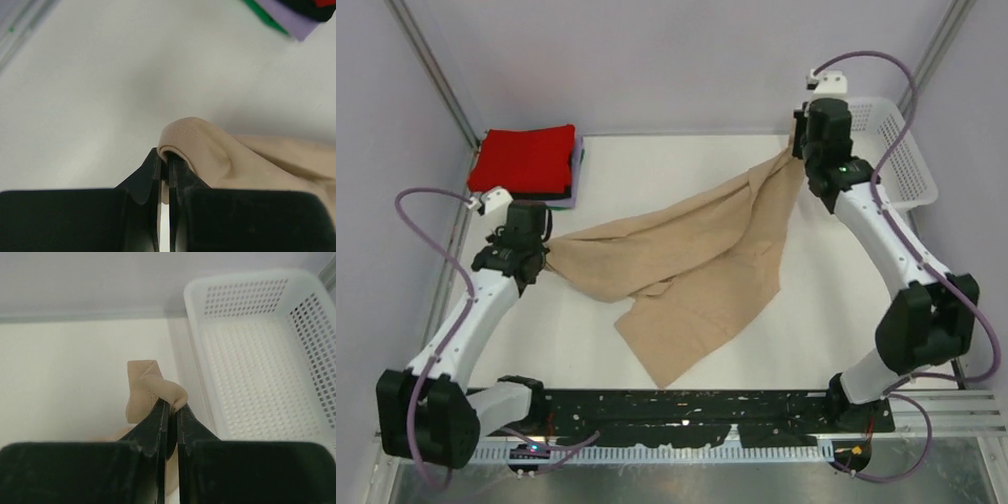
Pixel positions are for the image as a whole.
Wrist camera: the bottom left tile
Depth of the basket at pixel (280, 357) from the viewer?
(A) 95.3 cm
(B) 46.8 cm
(B)
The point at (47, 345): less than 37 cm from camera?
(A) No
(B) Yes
(A)
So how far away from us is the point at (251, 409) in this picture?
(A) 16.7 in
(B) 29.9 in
(A)
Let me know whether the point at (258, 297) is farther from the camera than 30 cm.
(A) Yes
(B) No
(A)
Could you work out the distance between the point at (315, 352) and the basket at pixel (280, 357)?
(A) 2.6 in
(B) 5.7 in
(A)
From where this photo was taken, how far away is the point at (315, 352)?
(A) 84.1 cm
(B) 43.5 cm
(B)
